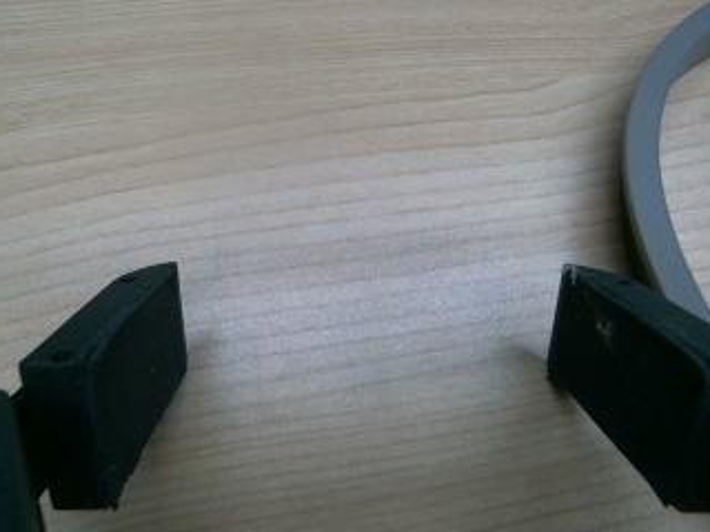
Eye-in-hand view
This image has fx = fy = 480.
Depth to point (617, 178), please.
(A) 523 millimeters
(B) 262 millimeters
(C) 65 millimeters
(D) 131 millimeters
D
Estimate the true distance between point (431, 437) and point (660, 442).
(A) 39 millimeters
(B) 57 millimeters
(C) 27 millimeters
A
Please report the distance between the lens and point (205, 380).
(A) 46 millimeters
(B) 451 millimeters
(C) 211 millimeters
(D) 98 millimeters
D
From the viewpoint of this shot, is point (660, 442) under 100 millimeters away?
(A) Yes
(B) No
A
Of point (546, 29) and point (431, 437), which sits deeper in the scene?
(A) point (431, 437)
(B) point (546, 29)
B
Depth of point (613, 85) from the viewer?
(A) 149 millimeters
(B) 208 millimeters
A
Guess how far point (187, 145) is from the lens.
(A) 84 millimeters
(B) 129 millimeters
B
